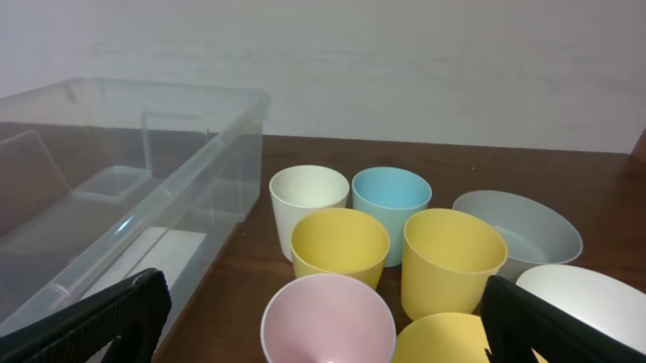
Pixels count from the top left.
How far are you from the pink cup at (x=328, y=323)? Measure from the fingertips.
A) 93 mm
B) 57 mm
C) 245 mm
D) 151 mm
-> D
